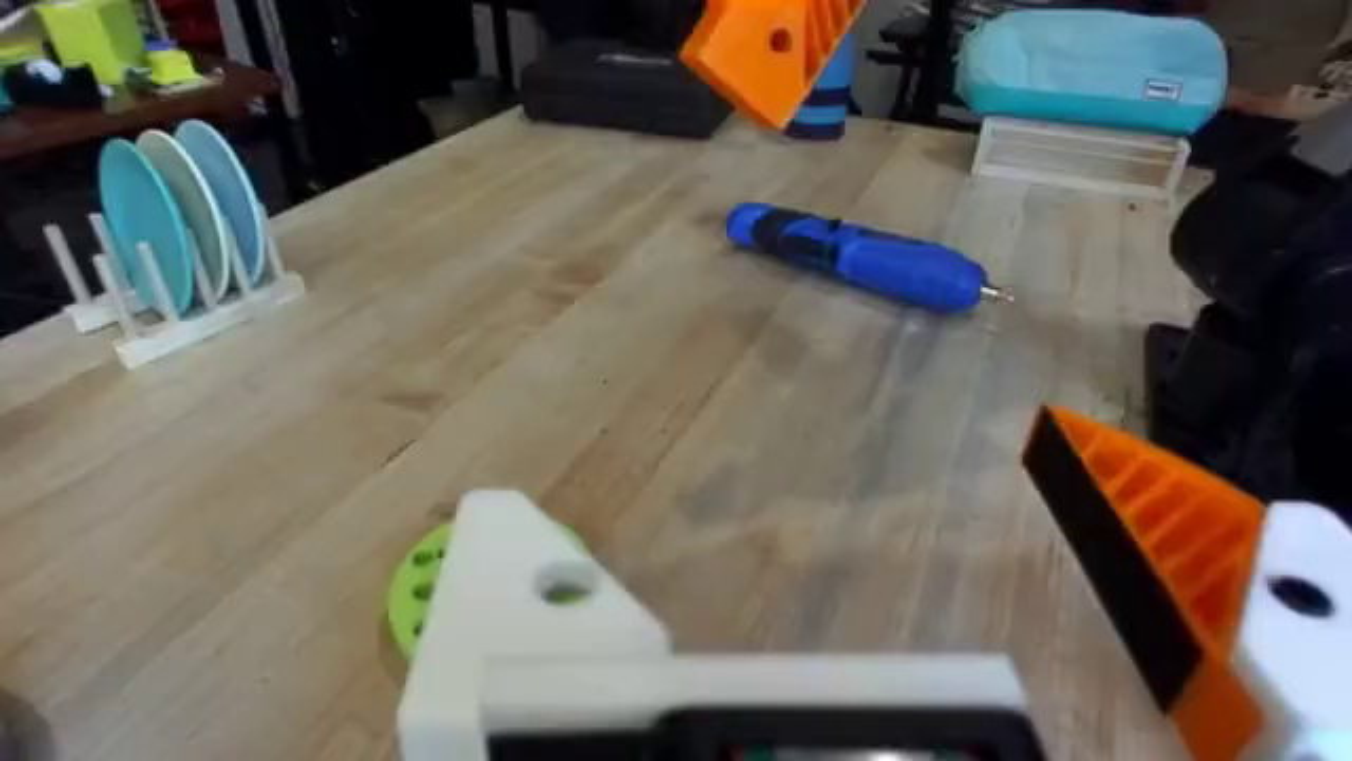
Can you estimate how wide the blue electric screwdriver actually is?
Looks like 4.1 centimeters.

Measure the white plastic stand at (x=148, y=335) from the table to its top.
I'd say 3.3 centimeters.

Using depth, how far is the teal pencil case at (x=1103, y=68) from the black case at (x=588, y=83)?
It comes to 51.4 centimeters.

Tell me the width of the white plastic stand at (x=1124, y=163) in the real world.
Somewhere near 5.9 centimeters.

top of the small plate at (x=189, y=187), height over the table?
Its top is 11.8 centimeters up.

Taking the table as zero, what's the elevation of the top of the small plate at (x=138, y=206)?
Its top is 10.6 centimeters up.

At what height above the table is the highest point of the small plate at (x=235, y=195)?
It reaches 11.5 centimeters.

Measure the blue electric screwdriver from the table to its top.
It stands 4.1 centimeters high.

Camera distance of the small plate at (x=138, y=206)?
About 50.4 centimeters.

